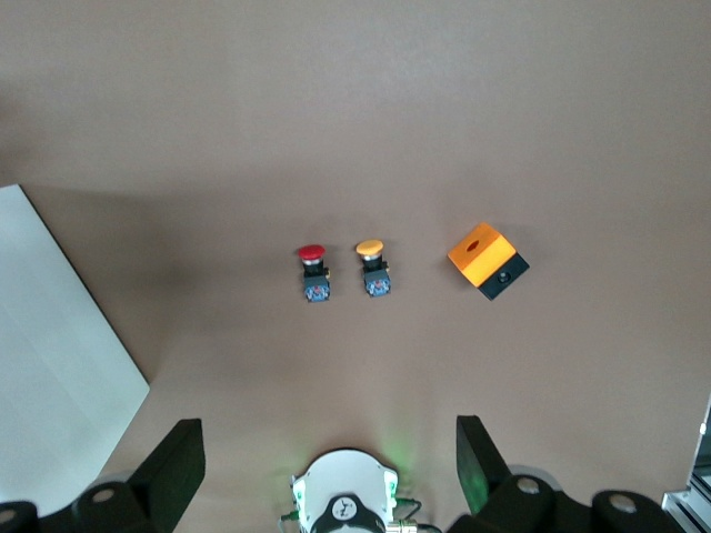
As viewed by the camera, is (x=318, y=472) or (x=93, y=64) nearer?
(x=93, y=64)

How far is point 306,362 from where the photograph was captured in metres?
0.69

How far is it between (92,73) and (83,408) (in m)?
0.42

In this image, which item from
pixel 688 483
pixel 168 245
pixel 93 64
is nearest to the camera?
pixel 93 64

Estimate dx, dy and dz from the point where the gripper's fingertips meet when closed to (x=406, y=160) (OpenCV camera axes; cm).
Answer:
(7.6, -20.7, 42.3)

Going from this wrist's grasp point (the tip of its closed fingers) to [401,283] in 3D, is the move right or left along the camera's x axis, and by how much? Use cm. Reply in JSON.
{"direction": "right", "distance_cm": 7.7}

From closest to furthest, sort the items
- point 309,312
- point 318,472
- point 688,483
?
point 309,312 → point 318,472 → point 688,483

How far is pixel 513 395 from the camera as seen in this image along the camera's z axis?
74.2cm

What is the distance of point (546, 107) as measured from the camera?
0.57m

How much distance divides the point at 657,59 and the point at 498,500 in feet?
2.20

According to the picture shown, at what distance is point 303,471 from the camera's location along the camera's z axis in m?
0.77

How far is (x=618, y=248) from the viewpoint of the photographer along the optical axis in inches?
25.75

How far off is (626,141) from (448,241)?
0.28m

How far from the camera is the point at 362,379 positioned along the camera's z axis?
71.0 centimetres

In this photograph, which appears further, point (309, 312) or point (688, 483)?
point (688, 483)

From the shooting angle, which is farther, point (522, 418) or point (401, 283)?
point (522, 418)

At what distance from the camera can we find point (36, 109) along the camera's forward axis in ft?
1.75

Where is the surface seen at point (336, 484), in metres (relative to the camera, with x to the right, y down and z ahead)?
(-0.036, 0.357, 0.705)

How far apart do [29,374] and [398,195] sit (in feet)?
1.62

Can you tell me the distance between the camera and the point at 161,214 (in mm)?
592

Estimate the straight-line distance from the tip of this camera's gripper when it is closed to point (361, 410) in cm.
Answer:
59.7

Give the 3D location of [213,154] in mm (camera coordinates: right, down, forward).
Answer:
(-191, -150, 568)

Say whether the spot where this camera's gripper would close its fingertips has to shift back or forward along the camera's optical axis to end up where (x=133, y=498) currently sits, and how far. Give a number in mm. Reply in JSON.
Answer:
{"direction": "back", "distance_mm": 61}

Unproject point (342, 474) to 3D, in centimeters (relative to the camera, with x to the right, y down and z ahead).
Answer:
(-2.6, 34.7, 71.9)

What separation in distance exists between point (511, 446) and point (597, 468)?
7.39 inches

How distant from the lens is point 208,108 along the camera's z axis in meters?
0.55

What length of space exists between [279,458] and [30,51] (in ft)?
2.27
